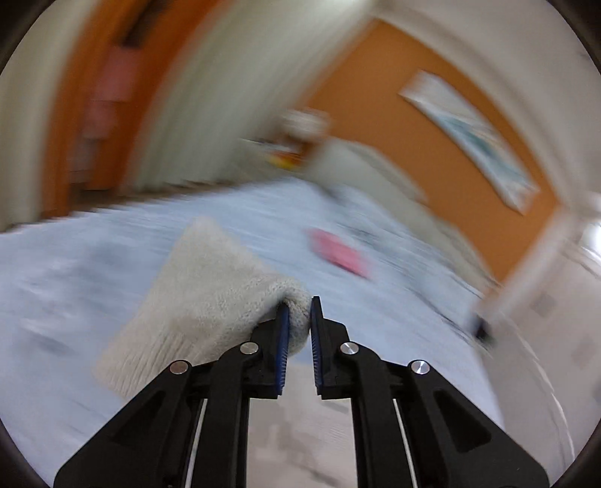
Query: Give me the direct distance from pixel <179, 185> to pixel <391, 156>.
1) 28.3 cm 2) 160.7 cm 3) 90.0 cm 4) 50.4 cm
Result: 2
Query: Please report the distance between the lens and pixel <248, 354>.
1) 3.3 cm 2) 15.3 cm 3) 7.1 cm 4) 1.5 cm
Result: 3
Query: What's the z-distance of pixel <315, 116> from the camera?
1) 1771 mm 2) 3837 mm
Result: 1
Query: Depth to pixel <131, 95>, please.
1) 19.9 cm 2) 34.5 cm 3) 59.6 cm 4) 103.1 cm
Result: 3
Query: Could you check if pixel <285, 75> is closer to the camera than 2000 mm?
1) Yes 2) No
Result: 1
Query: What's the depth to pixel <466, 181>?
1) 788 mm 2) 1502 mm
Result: 2
